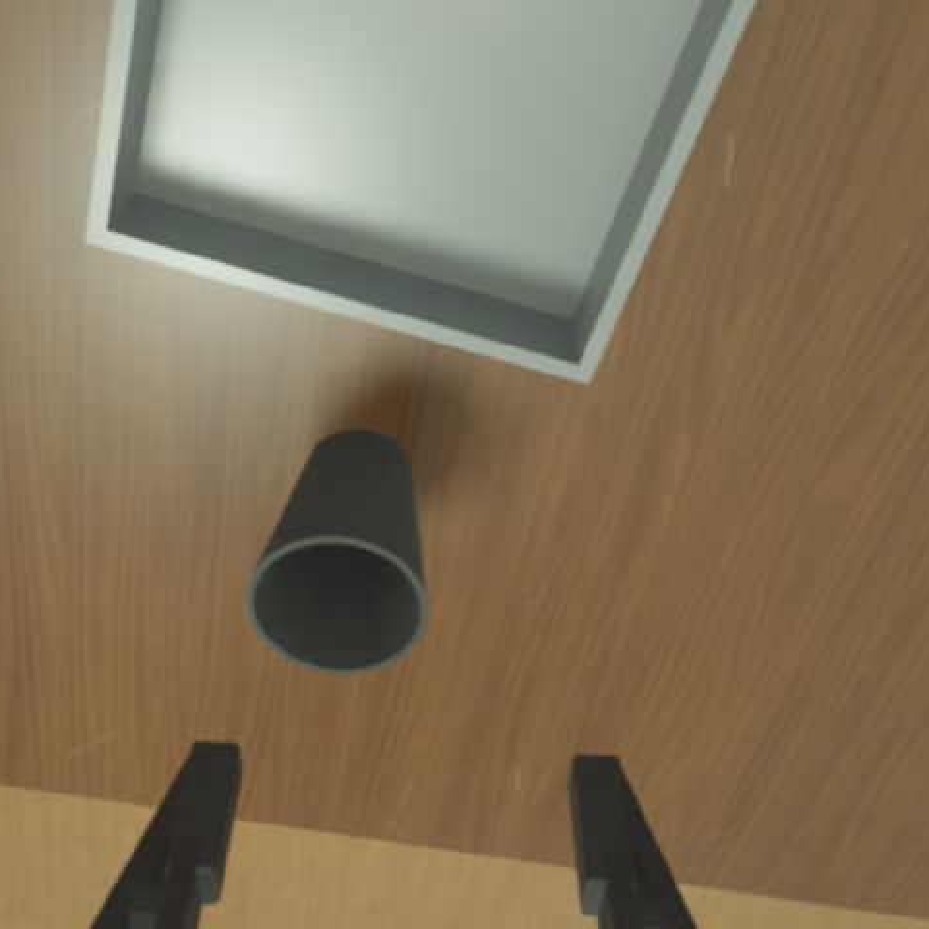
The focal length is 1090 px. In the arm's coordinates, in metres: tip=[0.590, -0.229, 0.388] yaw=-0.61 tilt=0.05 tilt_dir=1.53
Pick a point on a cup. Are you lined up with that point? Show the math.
Cup: at (345, 583)
Going straight down, the gripper lands at: (458, 72)
Offset right in the image ≈ -0.039 m
Offset up in the image ≈ -0.223 m
Image right, in the arm's axes = (cos(yaw), sin(yaw)) = (cos(-0.61), sin(-0.61)) = (0.820, -0.573)
Image up, in the arm's axes = (-sin(yaw), cos(yaw)) = (0.573, 0.820)
Move = offset right × image right + offset up × image up = -0.039 × (0.820, -0.573) + (-0.223) × (0.573, 0.820) = (-0.160, -0.161) m
Goal = tip + move = (0.590, -0.229) + (-0.160, -0.161) = (0.430, -0.390) m
Length of the move = √((-0.160)² + (-0.161)²) = 0.227 m
Lined up (within 0.02 m)? 0.227 ≥ 0.02, so no
